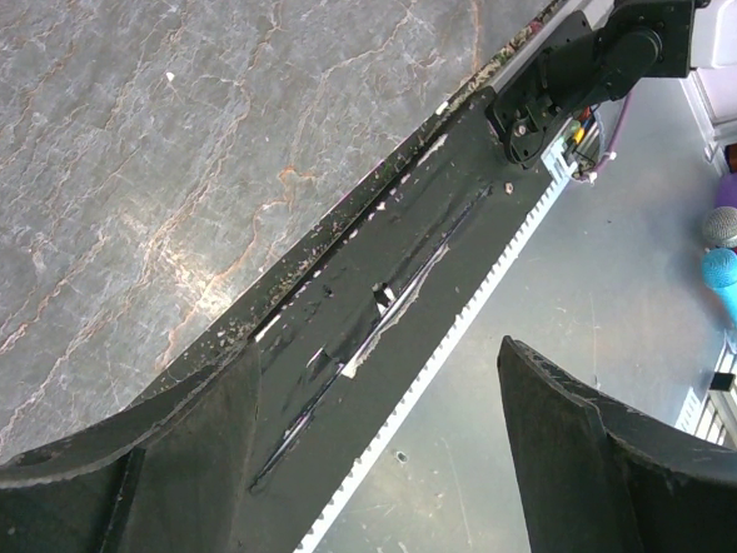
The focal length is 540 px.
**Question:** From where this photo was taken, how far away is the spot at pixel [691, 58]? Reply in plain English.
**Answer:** Seen from the camera, the spot at pixel [691, 58] lies at a depth of 0.406 metres.

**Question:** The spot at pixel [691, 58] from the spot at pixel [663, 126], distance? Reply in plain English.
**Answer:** In the real scene, the spot at pixel [691, 58] and the spot at pixel [663, 126] are separated by 0.284 metres, point to point.

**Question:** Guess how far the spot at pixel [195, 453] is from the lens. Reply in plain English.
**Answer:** The spot at pixel [195, 453] sits 0.097 metres from the camera.

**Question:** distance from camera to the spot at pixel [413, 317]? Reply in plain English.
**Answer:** From the lens, the spot at pixel [413, 317] is about 0.411 metres away.

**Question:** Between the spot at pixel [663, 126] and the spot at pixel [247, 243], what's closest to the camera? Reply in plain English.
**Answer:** Between the spot at pixel [663, 126] and the spot at pixel [247, 243], the one closer to the camera is the spot at pixel [247, 243].

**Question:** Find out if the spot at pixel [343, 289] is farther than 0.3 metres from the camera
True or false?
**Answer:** true

